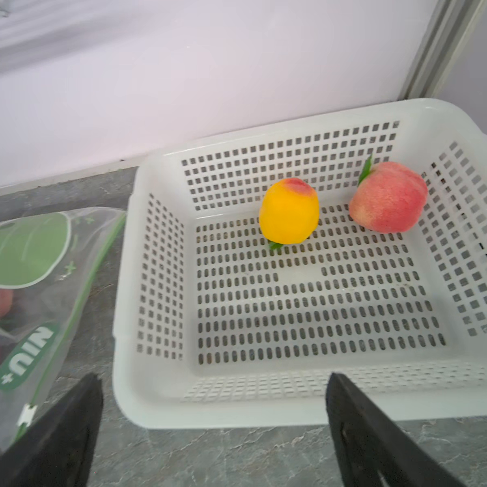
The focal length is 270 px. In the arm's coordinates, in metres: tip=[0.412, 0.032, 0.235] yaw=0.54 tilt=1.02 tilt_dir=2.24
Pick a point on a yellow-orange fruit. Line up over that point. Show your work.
Yellow-orange fruit: pixel (289, 212)
Where the gripper would land: (246, 403)
Offset right in the picture ≈ 0.054 m
Offset up in the picture ≈ 0.172 m
Picture right, in the arm's axes = (cos(yaw), sin(yaw)) = (cos(0.54), sin(0.54)) = (0.858, 0.514)
Picture up, in the arm's axes = (-sin(yaw), cos(yaw)) = (-0.514, 0.858)
Move = offset right × picture right + offset up × picture up = 0.054 × (0.858, 0.514) + 0.172 × (-0.514, 0.858) = (-0.042, 0.175) m
Goal = tip + move = (0.412, 0.032) + (-0.042, 0.175) = (0.370, 0.207) m
Length of the move = √((-0.042)² + 0.175²) = 0.180 m
Lined up before the move (within 0.02 m)? 0.180 ≥ 0.02, so no
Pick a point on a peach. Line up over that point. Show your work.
Peach: pixel (389, 198)
Where the gripper would land: (246, 403)
Offset right in the picture ≈ 0.155 m
Offset up in the picture ≈ 0.173 m
Picture right, in the arm's axes = (cos(yaw), sin(yaw)) = (cos(0.54), sin(0.54)) = (0.858, 0.514)
Picture up, in the arm's axes = (-sin(yaw), cos(yaw)) = (-0.514, 0.858)
Move = offset right × picture right + offset up × picture up = 0.155 × (0.858, 0.514) + 0.173 × (-0.514, 0.858) = (0.044, 0.228) m
Goal = tip + move = (0.412, 0.032) + (0.044, 0.228) = (0.456, 0.260) m
Length of the move = √(0.044² + 0.228²) = 0.232 m
Lined up before the move (within 0.02 m)? 0.232 ≥ 0.02, so no
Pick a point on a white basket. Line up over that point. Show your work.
White basket: pixel (451, 313)
Where the gripper would land: (246, 403)
Offset right in the picture ≈ 0.206 m
Offset up in the picture ≈ 0.078 m
Picture right, in the arm's axes = (cos(yaw), sin(yaw)) = (cos(0.54), sin(0.54)) = (0.858, 0.514)
Picture up, in the arm's axes = (-sin(yaw), cos(yaw)) = (-0.514, 0.858)
Move = offset right × picture right + offset up × picture up = 0.206 × (0.858, 0.514) + 0.078 × (-0.514, 0.858) = (0.137, 0.173) m
Goal = tip + move = (0.412, 0.032) + (0.137, 0.173) = (0.549, 0.205) m
Length of the move = √(0.137² + 0.173²) = 0.221 m
Lined up before the move (within 0.02 m)? 0.221 ≥ 0.02, so no
